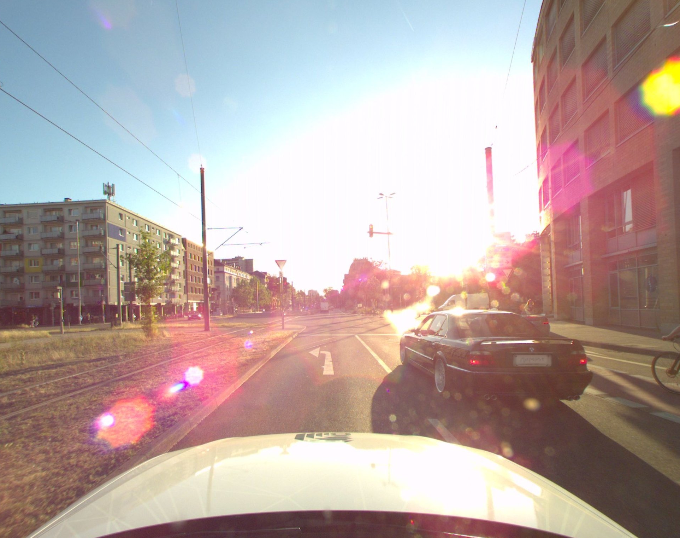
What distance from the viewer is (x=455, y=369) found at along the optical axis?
4.91 meters

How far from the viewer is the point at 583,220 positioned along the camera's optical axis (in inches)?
792

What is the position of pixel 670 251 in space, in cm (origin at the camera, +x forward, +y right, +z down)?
(1397, 1244, -57)

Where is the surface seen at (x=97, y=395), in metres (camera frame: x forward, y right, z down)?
(5.43, -4.18, 2.15)

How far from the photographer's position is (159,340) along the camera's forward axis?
16598 mm

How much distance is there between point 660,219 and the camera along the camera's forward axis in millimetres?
14546

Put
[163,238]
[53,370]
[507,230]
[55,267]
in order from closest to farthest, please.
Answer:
[53,370] < [507,230] < [55,267] < [163,238]

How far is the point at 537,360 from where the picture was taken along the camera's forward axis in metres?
4.65

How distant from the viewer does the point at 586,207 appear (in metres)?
19.9

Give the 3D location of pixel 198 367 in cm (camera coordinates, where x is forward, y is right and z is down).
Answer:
(786, -344, 235)

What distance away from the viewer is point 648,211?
16111mm

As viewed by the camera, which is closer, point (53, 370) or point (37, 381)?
point (37, 381)

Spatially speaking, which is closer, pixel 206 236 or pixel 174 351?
pixel 174 351

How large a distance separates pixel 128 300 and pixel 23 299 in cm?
1819

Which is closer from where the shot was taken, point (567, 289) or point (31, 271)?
point (567, 289)

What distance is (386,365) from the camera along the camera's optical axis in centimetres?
837

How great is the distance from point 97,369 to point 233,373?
15.1 ft

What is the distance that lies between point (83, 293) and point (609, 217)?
69.0 metres

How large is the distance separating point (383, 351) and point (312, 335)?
23.0ft

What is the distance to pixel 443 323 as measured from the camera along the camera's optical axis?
621 cm

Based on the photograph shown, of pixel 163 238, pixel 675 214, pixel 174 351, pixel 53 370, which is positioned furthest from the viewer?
pixel 163 238

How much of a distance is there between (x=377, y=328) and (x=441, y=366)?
17308mm

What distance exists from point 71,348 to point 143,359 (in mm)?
6316
